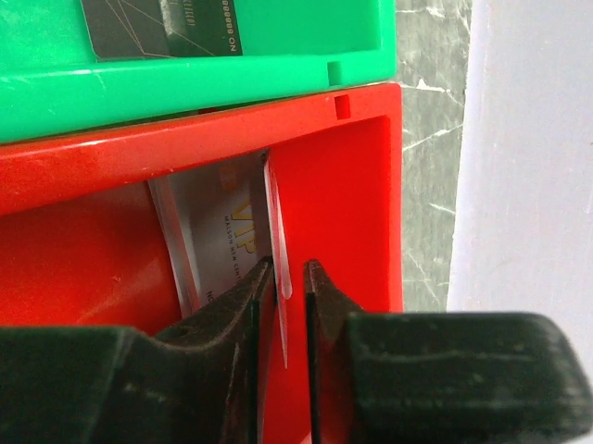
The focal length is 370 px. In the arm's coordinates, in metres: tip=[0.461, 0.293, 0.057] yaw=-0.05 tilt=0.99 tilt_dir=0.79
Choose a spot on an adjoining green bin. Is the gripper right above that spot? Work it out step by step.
Adjoining green bin: pixel (303, 46)
Spot straight below the gripper: (247, 244)
Gap right in the picture ≈ 0.006 m
Gap up in the picture ≈ 0.082 m
Picture right, in the arm's axes = (cos(yaw), sin(yaw)) = (cos(-0.05), sin(-0.05)) = (0.999, -0.050)
Picture up, in the arm's axes = (-sin(yaw), cos(yaw)) = (0.050, 0.999)
Move = gap right * picture right + gap up * picture up = 0.006 * (0.999, -0.050) + 0.082 * (0.050, 0.999) = (0.010, 0.082) m
Target = tip + move = (0.461, 0.293) + (0.010, 0.082) = (0.471, 0.375) m
Length of the move = sqrt(0.010^2 + 0.082^2) = 0.083 m
Lined up (within 0.02 m)? 0.083 >= 0.02, so no
